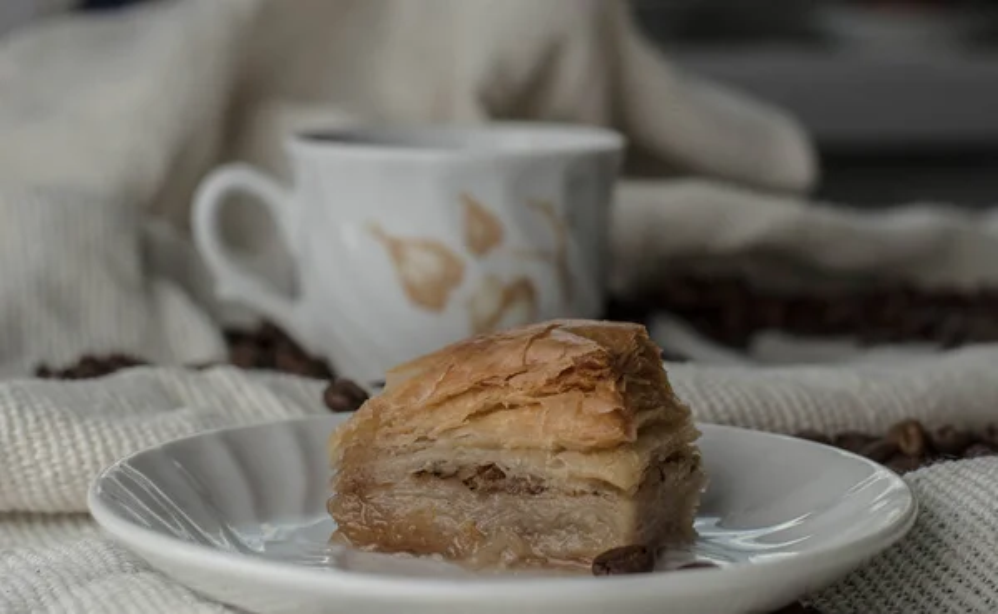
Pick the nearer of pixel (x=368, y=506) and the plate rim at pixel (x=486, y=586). plate rim at pixel (x=486, y=586)
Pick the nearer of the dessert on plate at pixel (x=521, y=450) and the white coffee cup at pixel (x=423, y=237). dessert on plate
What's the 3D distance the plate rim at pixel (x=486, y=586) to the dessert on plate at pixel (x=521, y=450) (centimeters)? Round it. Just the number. 6
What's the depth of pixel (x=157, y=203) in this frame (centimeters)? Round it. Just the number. 70
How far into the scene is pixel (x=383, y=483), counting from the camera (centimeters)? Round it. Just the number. 43
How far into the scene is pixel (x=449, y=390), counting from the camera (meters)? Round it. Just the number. 0.43
